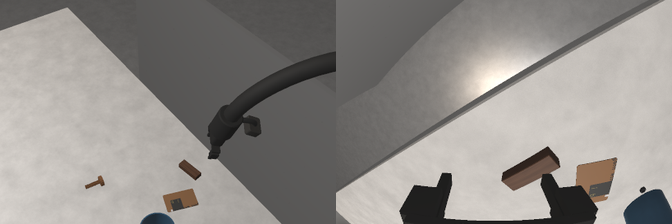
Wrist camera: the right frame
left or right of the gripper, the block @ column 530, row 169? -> Right!
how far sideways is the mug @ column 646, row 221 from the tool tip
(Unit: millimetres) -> It's 226 millimetres to the right.
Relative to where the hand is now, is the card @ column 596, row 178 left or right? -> My answer: right.
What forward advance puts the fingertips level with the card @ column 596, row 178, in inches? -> Around 2.4 inches forward.
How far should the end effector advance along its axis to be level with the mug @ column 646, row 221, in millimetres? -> Around 9 millimetres to go.
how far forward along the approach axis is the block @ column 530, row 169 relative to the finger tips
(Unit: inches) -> 2.3 inches in the pointing direction.
